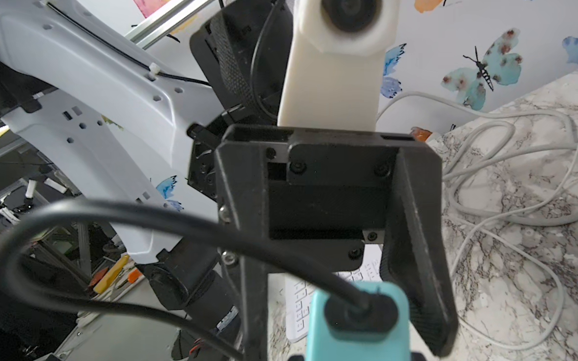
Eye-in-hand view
> How far away does the surface at [29, 97] sit from the point where this was shot (centimeters)? A rough figure will do.
Maybe 34 cm.
> Let me know the depth of the surface at [462, 46]. I need it in centimeters. A rough figure will do.
Looks like 56 cm.
> Report the depth value at the surface at [524, 143]. I need it in centimeters. A rough figure will do.
About 41 cm.
> Along the viewing direction, how far away is the surface at [44, 115] (centimeters)? A rough figure will do.
Roughly 35 cm.
> For this photo, is the surface at [425, 287] or the surface at [390, 178] closer to the camera?
The surface at [425, 287] is in front.
